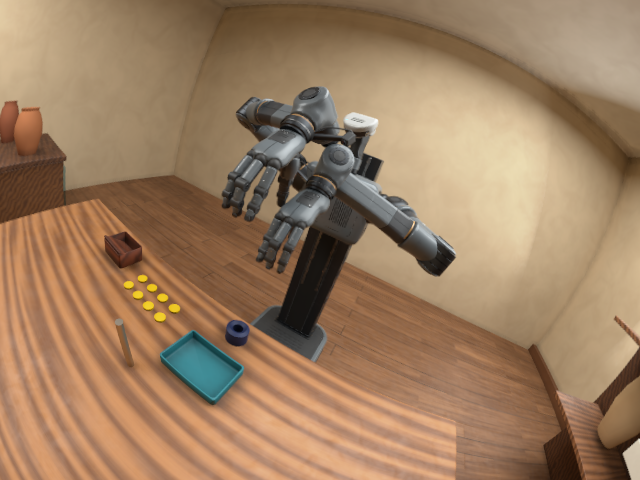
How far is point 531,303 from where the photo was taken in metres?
2.279

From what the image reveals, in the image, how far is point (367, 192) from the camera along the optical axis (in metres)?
0.565

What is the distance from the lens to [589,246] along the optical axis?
1798 millimetres

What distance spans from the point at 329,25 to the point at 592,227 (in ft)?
13.713

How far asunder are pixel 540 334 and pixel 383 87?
380.6cm

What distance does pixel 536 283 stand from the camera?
2210 mm

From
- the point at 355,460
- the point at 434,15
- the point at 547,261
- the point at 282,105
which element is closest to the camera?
the point at 355,460

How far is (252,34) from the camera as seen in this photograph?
261.9 centimetres

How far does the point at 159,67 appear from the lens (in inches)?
94.21

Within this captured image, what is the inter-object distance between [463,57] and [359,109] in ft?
4.642

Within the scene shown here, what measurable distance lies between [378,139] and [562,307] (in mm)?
3319

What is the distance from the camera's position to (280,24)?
8.065 feet

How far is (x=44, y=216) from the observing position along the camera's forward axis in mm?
532

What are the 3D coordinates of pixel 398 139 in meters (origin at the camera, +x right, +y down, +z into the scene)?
(0.852, -1.090, 2.449)

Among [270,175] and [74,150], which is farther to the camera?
[74,150]

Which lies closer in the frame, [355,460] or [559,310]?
[355,460]

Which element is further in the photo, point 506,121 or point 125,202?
point 125,202

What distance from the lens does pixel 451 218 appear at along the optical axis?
2462 mm

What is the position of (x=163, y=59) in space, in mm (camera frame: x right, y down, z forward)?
(-2228, -2570, 2365)

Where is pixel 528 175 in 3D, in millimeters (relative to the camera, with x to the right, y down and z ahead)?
(2309, -714, 1998)

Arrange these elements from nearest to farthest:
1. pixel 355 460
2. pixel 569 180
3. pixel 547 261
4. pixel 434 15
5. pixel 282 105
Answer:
pixel 355 460, pixel 282 105, pixel 434 15, pixel 569 180, pixel 547 261

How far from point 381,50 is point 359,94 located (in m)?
0.636

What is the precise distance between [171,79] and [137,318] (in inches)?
152.26
